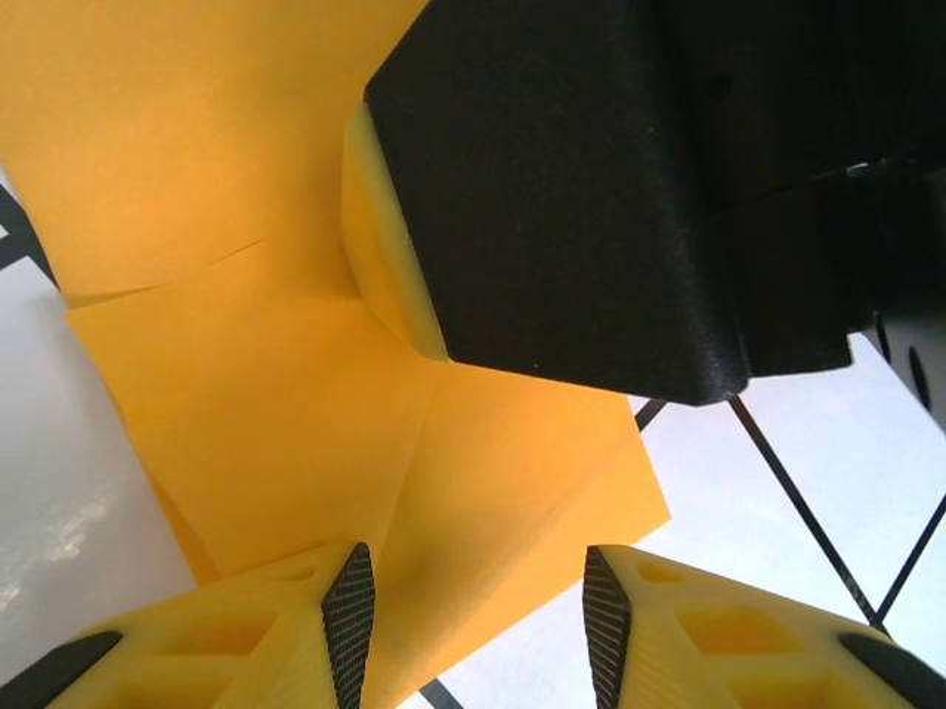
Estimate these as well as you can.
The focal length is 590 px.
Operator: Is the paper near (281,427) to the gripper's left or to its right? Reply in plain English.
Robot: Easy: left.
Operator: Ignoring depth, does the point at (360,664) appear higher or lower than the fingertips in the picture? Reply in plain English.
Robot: In the picture, the point at (360,664) appears lower than the fingertips.
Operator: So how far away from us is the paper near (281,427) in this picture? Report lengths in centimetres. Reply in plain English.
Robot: Roughly 10.4 cm from the viewpoint.
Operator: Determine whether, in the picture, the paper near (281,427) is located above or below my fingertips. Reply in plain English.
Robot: In the picture, the paper near (281,427) is above the fingertips.
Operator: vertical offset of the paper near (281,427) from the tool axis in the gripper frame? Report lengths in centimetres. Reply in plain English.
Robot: Estimate: 1.5 cm up.
